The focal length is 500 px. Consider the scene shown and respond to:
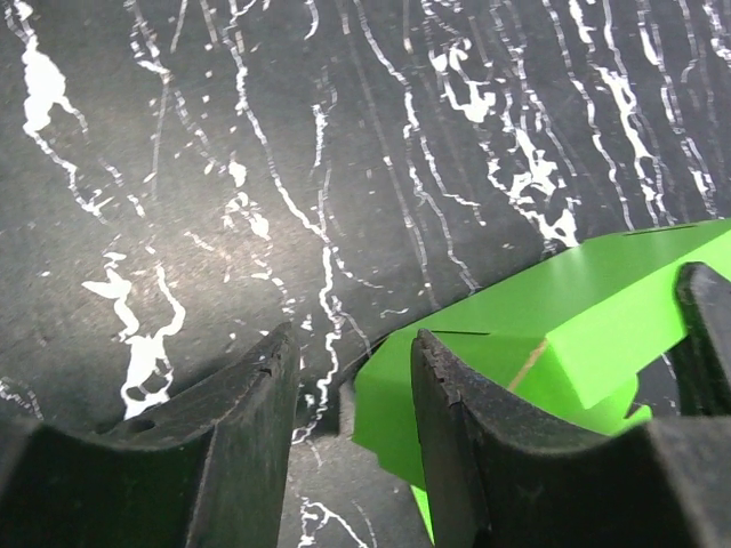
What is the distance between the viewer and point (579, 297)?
0.164 meters

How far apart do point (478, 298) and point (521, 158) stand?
0.097m

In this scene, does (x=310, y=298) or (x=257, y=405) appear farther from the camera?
(x=310, y=298)

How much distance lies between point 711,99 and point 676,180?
9.5 cm

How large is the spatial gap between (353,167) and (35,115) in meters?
0.117

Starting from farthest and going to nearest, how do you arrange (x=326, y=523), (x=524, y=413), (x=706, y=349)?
(x=326, y=523) > (x=706, y=349) > (x=524, y=413)

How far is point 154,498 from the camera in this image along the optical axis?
51 mm

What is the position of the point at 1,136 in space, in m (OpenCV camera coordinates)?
(-0.115, -0.044, 0.154)

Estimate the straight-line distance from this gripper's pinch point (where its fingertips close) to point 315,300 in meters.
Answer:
0.052

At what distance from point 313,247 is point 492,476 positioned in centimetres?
15.0

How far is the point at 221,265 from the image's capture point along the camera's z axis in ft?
0.596

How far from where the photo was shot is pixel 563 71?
296mm

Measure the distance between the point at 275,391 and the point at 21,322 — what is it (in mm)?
97

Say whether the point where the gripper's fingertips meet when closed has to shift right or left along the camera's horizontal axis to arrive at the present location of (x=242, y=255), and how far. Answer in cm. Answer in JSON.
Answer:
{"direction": "left", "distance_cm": 4.3}

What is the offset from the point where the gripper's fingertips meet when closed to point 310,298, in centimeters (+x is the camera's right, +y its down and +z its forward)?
(-1.8, -0.9, 4.7)

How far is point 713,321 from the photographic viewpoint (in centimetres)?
16.0

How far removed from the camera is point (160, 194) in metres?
0.175

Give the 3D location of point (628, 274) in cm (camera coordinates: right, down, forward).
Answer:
(9.2, 0.0, 17.2)

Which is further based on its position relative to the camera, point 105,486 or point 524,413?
point 524,413

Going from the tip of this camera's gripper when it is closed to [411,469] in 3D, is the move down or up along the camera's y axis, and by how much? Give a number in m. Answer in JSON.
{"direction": "down", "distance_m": 0.044}

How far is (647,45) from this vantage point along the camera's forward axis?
1.134 feet

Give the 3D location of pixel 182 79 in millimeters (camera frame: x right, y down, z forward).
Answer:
(-69, -73, 185)

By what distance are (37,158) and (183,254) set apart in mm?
54

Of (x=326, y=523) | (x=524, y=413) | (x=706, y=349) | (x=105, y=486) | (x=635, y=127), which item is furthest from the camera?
(x=635, y=127)

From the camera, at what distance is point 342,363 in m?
0.199

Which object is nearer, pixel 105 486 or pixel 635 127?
pixel 105 486

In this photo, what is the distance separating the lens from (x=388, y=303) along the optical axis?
21.4 centimetres
